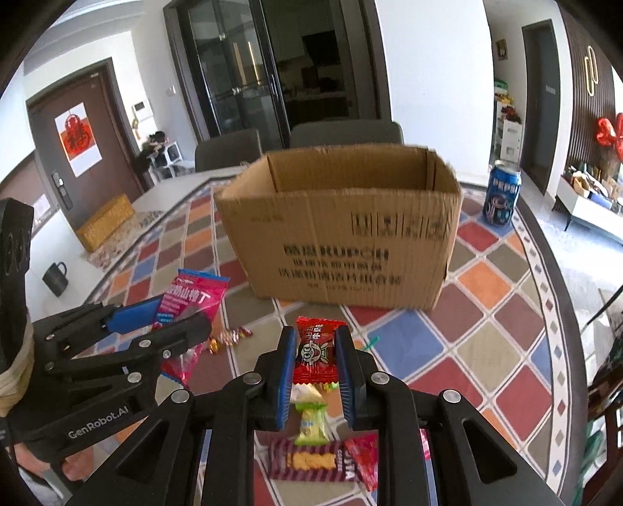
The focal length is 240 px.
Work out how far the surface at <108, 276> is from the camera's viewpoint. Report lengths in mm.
Approx. 455 mm.

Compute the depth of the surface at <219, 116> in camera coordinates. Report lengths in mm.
Approx. 1584 mm.

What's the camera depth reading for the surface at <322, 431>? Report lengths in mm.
Approx. 177 mm.

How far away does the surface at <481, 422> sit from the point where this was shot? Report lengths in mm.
Approx. 49 mm.

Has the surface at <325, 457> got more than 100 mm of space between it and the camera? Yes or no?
Yes.

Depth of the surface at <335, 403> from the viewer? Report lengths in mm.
Approx. 207 mm.

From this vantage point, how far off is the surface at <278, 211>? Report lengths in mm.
Approx. 205 mm.

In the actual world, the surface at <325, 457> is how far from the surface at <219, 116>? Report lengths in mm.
Approx. 2159 mm.

